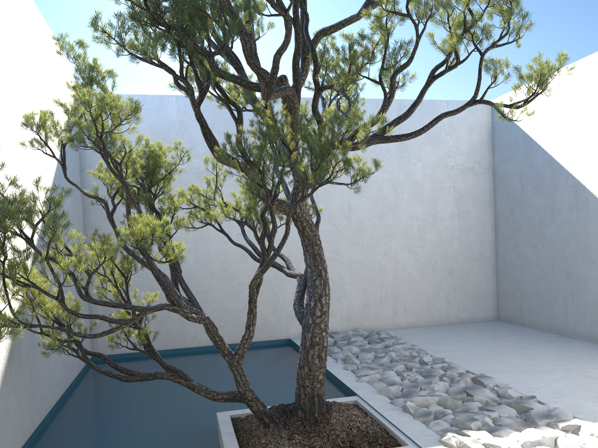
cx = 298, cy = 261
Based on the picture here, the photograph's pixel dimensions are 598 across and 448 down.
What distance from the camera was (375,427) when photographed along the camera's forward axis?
3032mm

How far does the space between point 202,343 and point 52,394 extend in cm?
209

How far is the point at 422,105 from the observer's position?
624 centimetres

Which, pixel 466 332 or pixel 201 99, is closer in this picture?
pixel 201 99

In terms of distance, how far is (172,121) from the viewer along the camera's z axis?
5.58 meters

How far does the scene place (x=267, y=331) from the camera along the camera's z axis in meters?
5.88

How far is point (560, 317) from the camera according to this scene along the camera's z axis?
547 cm

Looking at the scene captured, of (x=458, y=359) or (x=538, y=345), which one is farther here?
(x=538, y=345)

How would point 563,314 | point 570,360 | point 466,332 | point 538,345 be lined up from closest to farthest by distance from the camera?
point 570,360 → point 538,345 → point 563,314 → point 466,332

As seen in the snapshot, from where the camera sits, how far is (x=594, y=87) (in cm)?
488

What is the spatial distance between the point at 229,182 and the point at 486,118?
3.30m

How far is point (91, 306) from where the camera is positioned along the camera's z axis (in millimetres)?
5448

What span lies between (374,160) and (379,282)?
4.15 metres

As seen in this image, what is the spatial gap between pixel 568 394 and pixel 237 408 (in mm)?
2274

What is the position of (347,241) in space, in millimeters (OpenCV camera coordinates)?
(573, -231, 6074)

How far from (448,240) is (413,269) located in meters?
0.59

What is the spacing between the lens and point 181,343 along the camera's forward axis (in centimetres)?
567

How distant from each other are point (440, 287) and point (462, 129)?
1.98 m

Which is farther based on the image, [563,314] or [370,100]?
[370,100]

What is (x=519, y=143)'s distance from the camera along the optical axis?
596cm

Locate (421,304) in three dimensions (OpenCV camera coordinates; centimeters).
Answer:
(149, 53, 631)

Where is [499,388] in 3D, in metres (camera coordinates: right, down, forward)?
(1.40, 0.89, 3.62)

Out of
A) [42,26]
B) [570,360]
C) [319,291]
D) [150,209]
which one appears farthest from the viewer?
[570,360]
